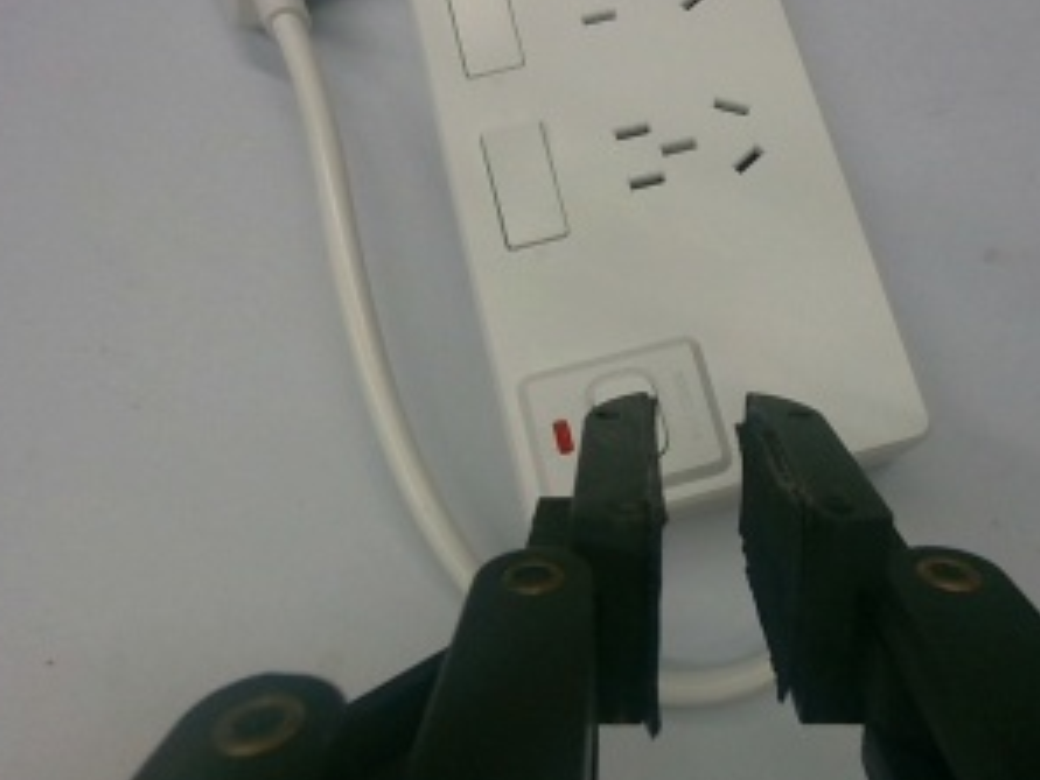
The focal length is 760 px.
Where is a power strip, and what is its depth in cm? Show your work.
Position in the image: (663, 222)
Opposite edges: (472, 267), (844, 182)
Span in the image = √((844 − 472)² + (267 − 182)²) = 382 px
Real span ≈ 8.2 cm
Distance from the camera = focal length × real span ÷ span in the image = 760 × 8.2 ÷ 382 = 16.3 cm
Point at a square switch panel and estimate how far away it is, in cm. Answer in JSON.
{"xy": [691, 407], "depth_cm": 15.3}
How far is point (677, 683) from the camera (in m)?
0.16
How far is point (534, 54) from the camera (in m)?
0.17
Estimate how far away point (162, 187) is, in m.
0.19
